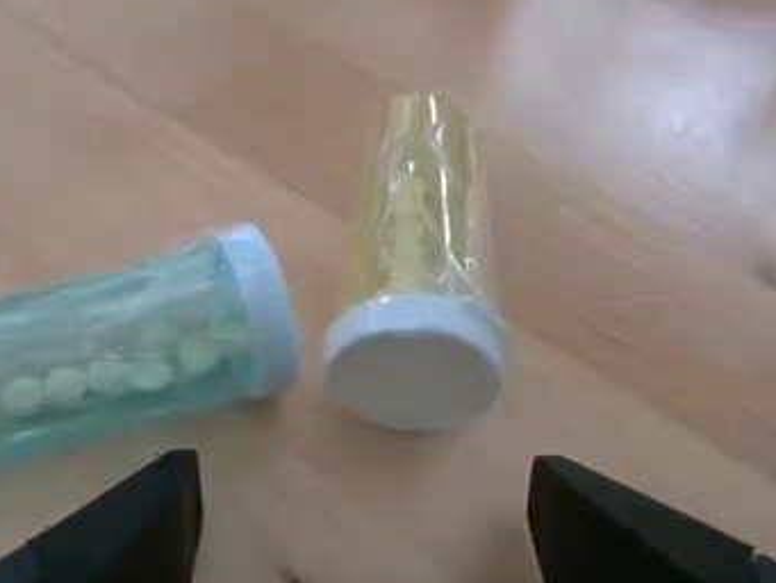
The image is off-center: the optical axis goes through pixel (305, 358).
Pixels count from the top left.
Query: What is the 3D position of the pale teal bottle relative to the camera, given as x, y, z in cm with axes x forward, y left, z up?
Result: 9.5, 3.3, -0.1
